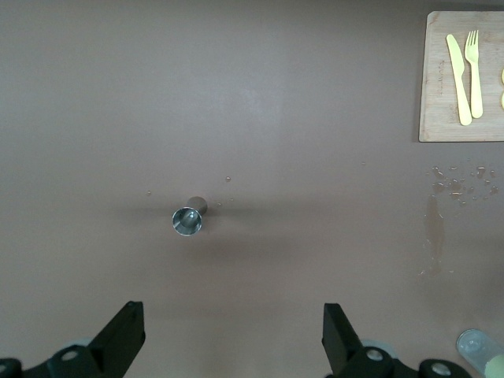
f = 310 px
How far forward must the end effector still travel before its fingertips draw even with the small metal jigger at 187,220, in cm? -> Approx. 35.3 centimetres.
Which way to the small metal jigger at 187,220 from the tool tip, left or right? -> Left, no doubt.
